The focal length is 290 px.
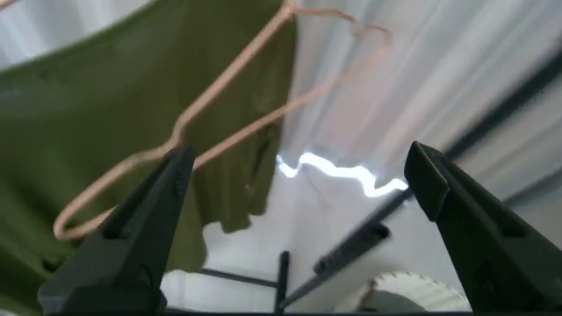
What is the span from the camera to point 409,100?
3.252 feet

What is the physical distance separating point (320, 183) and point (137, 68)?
1133mm

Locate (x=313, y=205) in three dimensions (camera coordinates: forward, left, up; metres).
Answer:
(1.243, -0.150, -0.204)

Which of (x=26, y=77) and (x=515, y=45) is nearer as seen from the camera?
(x=26, y=77)

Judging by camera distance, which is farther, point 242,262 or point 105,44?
point 242,262

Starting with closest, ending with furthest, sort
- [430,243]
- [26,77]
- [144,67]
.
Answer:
[26,77] → [144,67] → [430,243]

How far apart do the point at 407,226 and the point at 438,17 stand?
35.63 inches

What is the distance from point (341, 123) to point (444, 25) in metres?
0.471

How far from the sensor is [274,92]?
418 millimetres

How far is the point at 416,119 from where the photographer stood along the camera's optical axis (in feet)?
3.468

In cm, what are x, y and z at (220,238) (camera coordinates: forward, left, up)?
(106.4, 21.7, -29.7)

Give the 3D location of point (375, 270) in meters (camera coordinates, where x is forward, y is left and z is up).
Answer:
(1.165, -0.400, -0.461)

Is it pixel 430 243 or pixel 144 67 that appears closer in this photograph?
pixel 144 67

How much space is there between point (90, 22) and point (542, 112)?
154.6cm

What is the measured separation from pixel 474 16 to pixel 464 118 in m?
0.385

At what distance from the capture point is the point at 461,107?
0.971m

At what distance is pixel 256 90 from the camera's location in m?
0.399

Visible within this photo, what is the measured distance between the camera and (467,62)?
83.8cm

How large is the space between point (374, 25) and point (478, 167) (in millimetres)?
820

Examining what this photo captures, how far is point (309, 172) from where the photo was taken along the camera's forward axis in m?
1.339

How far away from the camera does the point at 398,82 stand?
0.938 meters

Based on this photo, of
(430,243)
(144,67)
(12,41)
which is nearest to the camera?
(144,67)

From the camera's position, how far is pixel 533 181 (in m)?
1.110
